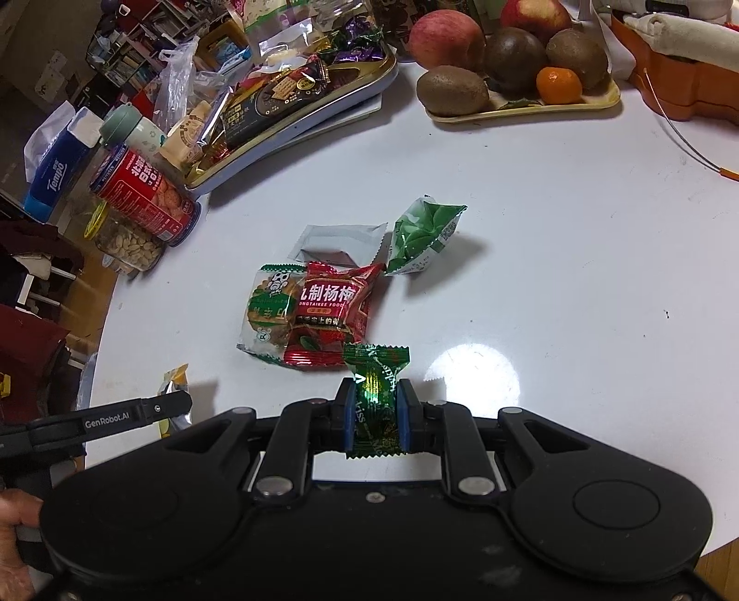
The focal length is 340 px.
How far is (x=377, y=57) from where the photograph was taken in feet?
0.973

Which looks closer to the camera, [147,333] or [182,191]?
[147,333]

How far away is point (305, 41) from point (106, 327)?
534 millimetres

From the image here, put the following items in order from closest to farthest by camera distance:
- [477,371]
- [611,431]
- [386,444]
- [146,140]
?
[386,444] < [611,431] < [477,371] < [146,140]

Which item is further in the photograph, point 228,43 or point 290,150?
point 228,43

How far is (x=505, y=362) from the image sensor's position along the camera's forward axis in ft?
0.619

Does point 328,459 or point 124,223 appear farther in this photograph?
point 124,223

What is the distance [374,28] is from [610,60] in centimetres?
27.4

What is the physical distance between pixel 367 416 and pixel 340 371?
0.110 metres

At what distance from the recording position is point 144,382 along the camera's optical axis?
0.337m

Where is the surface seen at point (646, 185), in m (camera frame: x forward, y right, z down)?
(0.184, 0.197, -0.086)

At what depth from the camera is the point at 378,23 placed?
328mm

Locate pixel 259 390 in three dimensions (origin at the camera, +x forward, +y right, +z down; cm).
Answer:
(25.6, -9.3, 7.0)

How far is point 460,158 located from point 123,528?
0.299 meters

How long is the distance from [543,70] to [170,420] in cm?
41.8

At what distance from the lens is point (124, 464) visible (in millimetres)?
51

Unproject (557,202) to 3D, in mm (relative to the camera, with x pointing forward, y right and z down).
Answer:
(213, 127, -70)

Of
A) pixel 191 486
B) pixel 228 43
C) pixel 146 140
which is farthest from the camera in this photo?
pixel 228 43

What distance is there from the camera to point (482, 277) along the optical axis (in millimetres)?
216

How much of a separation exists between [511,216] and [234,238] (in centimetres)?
28.5

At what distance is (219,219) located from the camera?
38.9 cm

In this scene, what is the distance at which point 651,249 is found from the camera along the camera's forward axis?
17.0 cm

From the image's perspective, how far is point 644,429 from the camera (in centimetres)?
13.7
